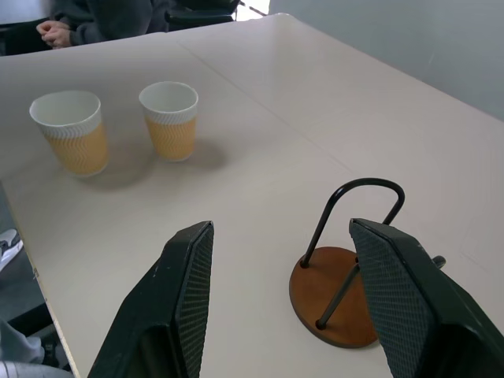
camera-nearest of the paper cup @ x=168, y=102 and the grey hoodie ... The paper cup
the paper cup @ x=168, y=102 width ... 6.0 centimetres
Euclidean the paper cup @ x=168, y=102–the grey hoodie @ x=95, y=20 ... 70.3 centimetres
